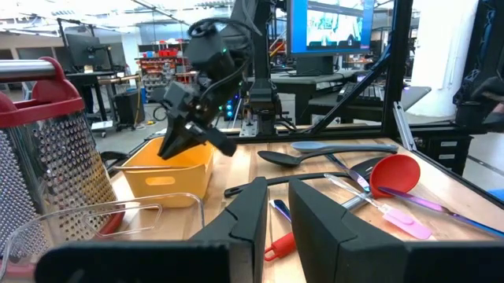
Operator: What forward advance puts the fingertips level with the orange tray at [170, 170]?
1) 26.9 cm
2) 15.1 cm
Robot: 1)
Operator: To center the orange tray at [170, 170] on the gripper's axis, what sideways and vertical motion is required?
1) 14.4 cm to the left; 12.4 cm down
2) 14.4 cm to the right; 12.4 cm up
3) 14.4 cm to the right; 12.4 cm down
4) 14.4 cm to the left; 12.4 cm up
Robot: 1)
